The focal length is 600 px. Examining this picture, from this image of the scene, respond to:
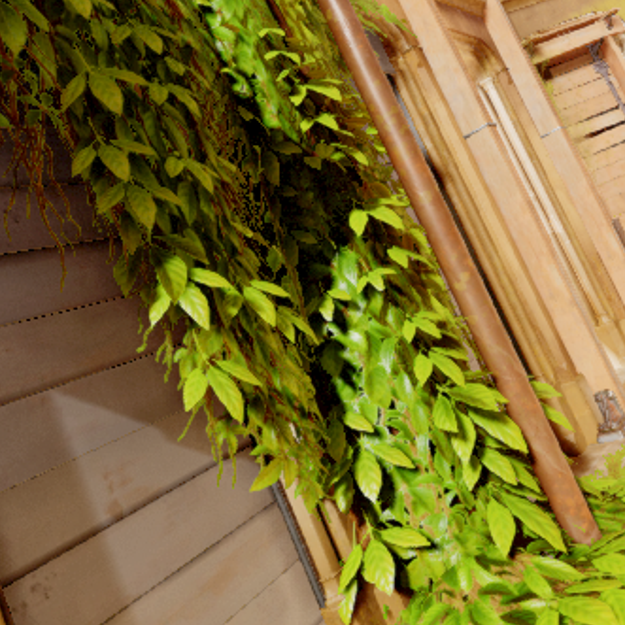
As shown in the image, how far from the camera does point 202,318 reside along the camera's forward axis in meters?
2.09

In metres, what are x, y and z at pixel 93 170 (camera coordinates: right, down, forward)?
(-0.78, -0.51, 2.14)

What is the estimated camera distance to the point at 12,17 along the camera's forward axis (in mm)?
2076

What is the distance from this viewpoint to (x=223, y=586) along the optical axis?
2.57 meters

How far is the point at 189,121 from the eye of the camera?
2.59 metres

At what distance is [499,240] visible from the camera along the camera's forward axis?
5198 mm

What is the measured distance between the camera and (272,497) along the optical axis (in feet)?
9.45

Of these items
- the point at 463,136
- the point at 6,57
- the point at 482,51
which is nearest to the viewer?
the point at 6,57

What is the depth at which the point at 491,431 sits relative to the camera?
2.78m

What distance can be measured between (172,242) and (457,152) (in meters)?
3.72

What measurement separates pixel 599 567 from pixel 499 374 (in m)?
0.88

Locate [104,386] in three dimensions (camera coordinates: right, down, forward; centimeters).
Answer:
(-83, 28, 248)

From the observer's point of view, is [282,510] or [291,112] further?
[291,112]

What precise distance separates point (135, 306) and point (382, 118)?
59.7 inches

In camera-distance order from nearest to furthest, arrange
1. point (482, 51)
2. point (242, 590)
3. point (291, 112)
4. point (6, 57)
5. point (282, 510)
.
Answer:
point (6, 57), point (242, 590), point (282, 510), point (291, 112), point (482, 51)

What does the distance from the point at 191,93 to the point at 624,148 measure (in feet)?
22.1

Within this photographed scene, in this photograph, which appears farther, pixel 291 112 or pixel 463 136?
pixel 463 136

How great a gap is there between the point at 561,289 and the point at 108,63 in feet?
13.6

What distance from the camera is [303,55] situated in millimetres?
3461

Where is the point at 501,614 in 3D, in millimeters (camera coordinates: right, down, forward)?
(773, 1214, 2565)

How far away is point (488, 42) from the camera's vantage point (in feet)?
22.6

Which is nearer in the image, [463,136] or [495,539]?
[495,539]

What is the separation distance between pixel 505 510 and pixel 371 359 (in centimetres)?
90
